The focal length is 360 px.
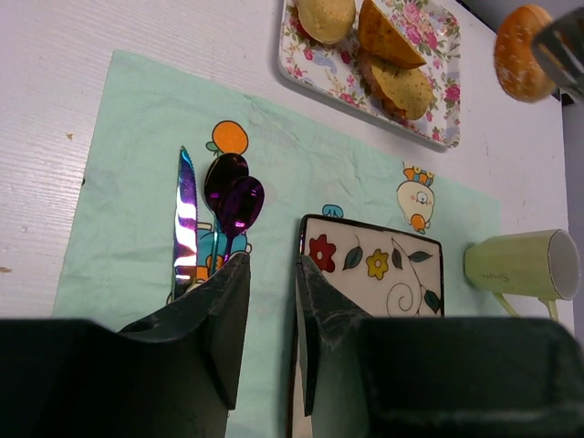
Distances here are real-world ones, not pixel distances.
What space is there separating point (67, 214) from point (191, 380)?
9.56 inches

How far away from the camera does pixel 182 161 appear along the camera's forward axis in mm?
307

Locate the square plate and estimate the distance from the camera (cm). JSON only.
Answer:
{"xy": [392, 265], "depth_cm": 40.9}

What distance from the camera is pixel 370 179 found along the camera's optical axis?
41.9 centimetres

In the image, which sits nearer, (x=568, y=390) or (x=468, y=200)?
(x=568, y=390)

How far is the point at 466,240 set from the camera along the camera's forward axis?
1.662ft

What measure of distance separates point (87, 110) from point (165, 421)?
0.911ft

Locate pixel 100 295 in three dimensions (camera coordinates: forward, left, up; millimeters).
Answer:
(264, 137, -54)

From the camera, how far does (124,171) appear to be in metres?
0.283

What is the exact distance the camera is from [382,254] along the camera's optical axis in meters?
0.401

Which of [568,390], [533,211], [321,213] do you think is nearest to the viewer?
[568,390]

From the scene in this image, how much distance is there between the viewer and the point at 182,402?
63mm

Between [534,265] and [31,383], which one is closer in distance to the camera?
[31,383]

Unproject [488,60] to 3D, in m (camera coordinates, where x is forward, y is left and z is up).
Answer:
(0.600, -0.345, 0.274)

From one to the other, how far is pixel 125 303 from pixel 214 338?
0.219m

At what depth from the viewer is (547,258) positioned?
397 mm

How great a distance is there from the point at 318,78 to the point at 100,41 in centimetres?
21.5

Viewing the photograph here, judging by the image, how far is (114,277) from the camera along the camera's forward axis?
27.0cm
